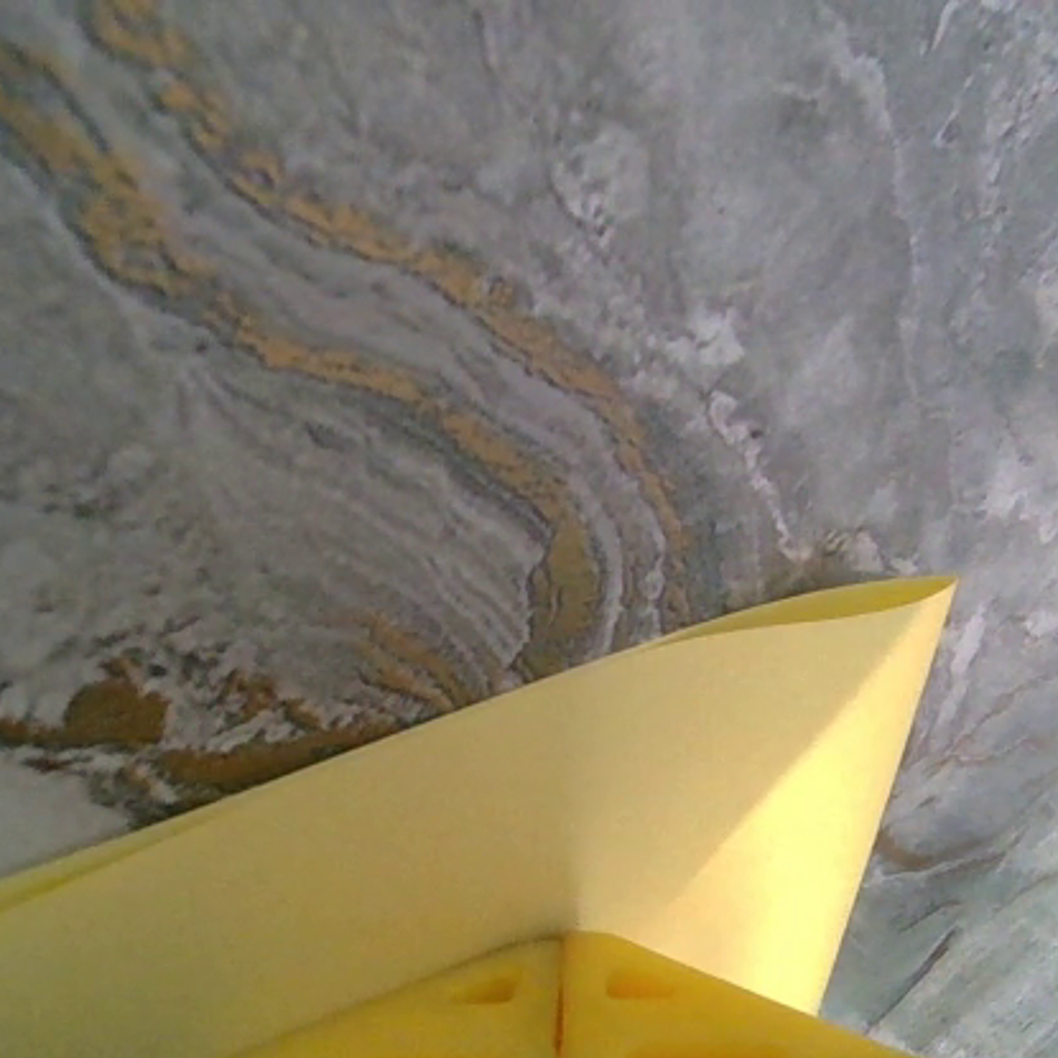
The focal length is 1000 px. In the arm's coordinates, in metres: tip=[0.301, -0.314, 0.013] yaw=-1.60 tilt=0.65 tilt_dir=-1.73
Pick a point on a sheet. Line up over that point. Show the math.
Sheet: pixel (475, 827)
Where the gripper would land: (545, 985)
Gap right in the picture ≈ -0.009 m
Gap up in the picture ≈ 0.025 m
Picture right, in the arm's axes = (cos(yaw), sin(yaw)) = (cos(-1.60), sin(-1.60)) = (-0.029, -1.000)
Picture up, in the arm's axes = (-sin(yaw), cos(yaw)) = (1.000, -0.029)
Move = gap right · picture right + gap up · picture up = -0.009 · (-0.029, -1.000) + 0.025 · (1.000, -0.029) = (0.025, 0.008) m
Target = tip + move = (0.301, -0.314) + (0.025, 0.008) = (0.326, -0.306) m
Length of the move = √(0.025² + 0.008²) = 0.026 m
Lined up before moving (within 0.02 m)? 0.026 ≥ 0.02, so no
